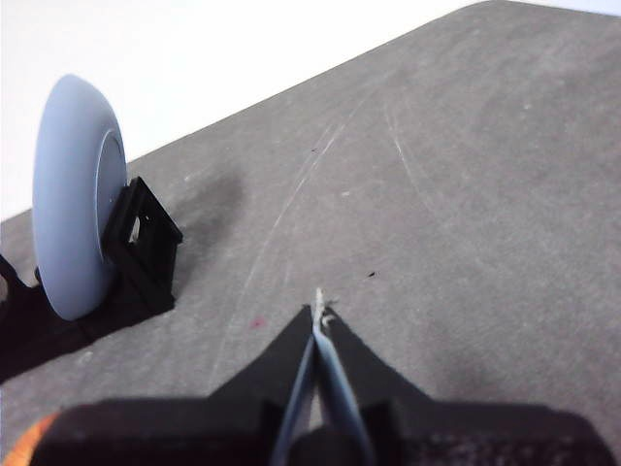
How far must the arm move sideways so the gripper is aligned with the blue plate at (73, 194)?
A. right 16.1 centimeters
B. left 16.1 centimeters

B

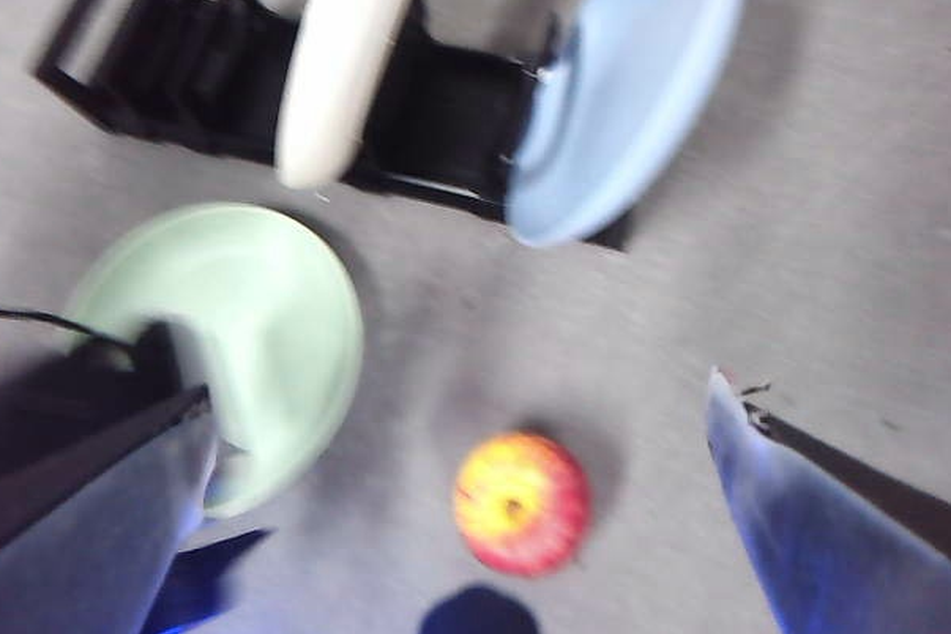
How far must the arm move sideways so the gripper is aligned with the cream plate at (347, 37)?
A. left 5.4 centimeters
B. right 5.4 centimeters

A

